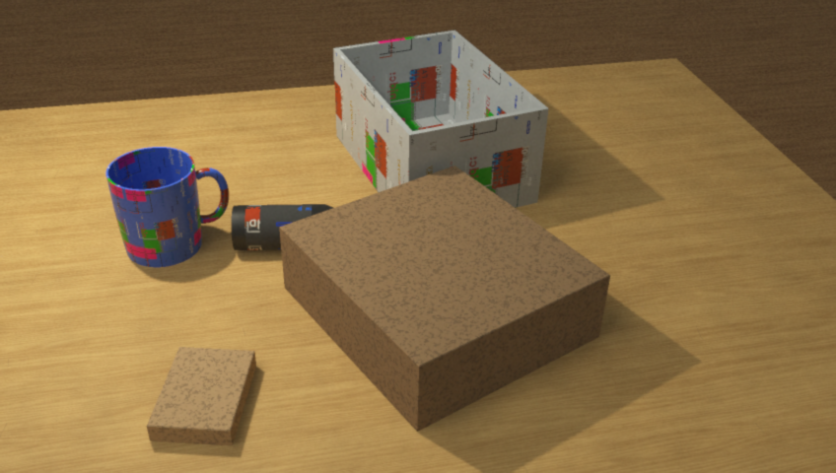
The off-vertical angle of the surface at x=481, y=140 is 0°.
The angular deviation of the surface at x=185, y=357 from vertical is 90°.
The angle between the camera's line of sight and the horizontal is 35°.
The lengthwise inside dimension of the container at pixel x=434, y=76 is 24 cm.
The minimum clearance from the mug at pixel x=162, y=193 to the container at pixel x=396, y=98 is 19 cm.
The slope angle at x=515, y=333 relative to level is 90°.
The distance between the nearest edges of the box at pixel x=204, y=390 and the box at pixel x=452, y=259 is 8 cm.
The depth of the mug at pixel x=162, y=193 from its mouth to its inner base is 10 cm.
